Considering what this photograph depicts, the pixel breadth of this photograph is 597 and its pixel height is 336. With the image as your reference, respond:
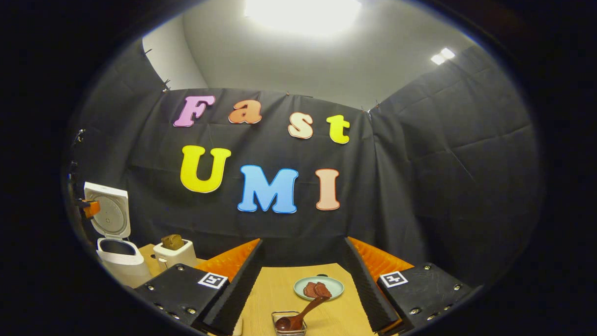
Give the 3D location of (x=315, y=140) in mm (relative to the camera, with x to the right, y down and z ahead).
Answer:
(115, -209, 1058)

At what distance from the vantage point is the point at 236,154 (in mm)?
917

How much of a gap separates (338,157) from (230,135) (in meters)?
0.74

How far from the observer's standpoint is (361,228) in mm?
885

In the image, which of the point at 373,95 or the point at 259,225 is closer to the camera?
the point at 259,225

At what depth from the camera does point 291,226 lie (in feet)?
2.80

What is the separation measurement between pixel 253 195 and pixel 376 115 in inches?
47.73

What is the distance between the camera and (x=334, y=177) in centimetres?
98.6

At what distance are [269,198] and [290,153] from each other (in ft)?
1.11

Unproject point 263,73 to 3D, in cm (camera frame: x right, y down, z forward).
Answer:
(-57.8, -174.0, 206.6)

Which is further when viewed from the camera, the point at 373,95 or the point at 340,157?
the point at 373,95

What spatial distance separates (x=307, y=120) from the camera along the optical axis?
1.10 meters

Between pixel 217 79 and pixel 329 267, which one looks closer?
pixel 329 267

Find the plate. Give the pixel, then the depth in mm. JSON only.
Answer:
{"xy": [337, 289], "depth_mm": 426}

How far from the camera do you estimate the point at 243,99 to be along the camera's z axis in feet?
3.40

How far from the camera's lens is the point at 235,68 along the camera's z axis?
1937 millimetres

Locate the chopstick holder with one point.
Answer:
(288, 325)

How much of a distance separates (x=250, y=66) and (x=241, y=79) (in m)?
0.38

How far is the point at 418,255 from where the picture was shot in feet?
1.76
